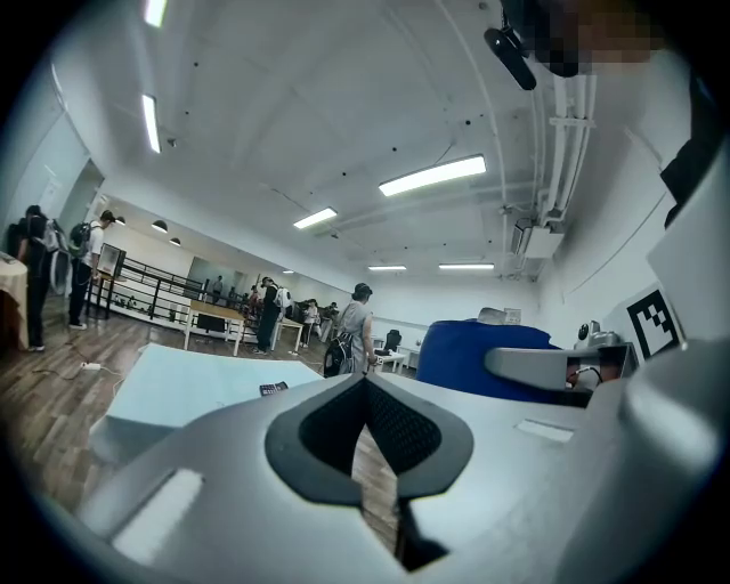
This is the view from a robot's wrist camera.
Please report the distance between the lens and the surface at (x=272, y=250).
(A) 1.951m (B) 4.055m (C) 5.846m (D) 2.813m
B
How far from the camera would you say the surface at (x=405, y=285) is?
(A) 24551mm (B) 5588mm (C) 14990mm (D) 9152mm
B
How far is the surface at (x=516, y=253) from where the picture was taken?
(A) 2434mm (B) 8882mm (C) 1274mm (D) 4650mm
A
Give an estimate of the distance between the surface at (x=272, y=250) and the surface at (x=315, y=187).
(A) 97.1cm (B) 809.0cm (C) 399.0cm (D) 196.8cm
D
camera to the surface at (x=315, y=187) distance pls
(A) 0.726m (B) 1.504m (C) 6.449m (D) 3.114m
D
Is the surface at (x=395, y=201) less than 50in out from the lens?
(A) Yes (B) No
B
